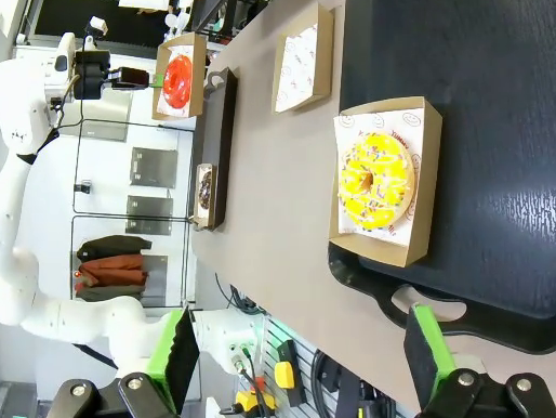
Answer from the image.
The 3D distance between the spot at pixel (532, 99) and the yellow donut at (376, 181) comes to 15.8 centimetres.
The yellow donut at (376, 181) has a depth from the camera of 35.1 centimetres.
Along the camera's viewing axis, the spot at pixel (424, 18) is 34.4 centimetres out.
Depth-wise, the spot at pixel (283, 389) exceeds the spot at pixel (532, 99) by 59.3 centimetres.
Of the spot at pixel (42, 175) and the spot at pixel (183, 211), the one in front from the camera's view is the spot at pixel (42, 175).
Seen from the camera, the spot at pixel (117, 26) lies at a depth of 389.9 centimetres.
